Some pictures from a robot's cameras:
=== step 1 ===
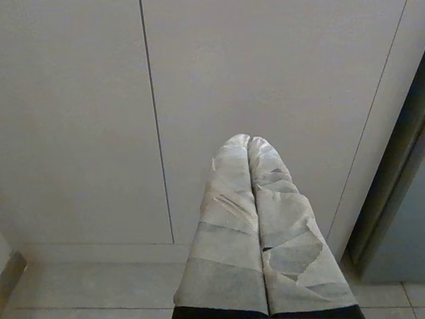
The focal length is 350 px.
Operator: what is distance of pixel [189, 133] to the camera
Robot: The camera is 86 centimeters from pixel [189, 133].
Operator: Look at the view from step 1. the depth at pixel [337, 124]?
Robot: Pixel [337, 124] sits about 85 centimeters away.
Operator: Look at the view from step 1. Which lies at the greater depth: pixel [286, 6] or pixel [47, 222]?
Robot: Pixel [47, 222] is farther.
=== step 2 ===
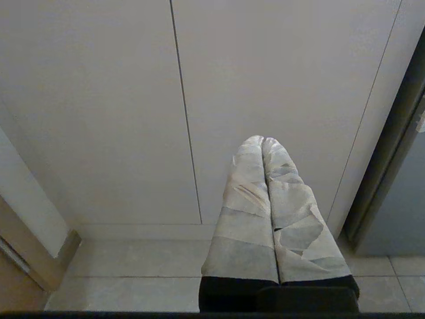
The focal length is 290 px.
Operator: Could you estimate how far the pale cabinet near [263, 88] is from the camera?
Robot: Roughly 75 centimeters from the viewpoint.
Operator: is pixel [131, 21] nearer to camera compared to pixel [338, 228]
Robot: Yes.
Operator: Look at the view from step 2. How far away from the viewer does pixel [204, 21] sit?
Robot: Its depth is about 64 centimeters.
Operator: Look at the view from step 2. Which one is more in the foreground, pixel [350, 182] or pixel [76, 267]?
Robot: I'd say pixel [350, 182].
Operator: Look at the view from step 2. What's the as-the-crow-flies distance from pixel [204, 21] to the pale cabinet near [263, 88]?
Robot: About 22 centimeters, straight-line.
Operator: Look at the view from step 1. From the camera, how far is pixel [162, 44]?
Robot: Pixel [162, 44] sits about 70 centimeters away.
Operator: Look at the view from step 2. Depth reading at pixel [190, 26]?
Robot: Close to 65 centimeters.
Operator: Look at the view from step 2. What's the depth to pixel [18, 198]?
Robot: Pixel [18, 198] sits about 93 centimeters away.
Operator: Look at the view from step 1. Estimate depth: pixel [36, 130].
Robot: 84 centimeters or so.
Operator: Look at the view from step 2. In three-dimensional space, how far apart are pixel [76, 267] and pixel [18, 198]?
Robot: Roughly 40 centimeters.
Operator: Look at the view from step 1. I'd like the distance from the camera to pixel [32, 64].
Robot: I'd estimate 73 centimeters.
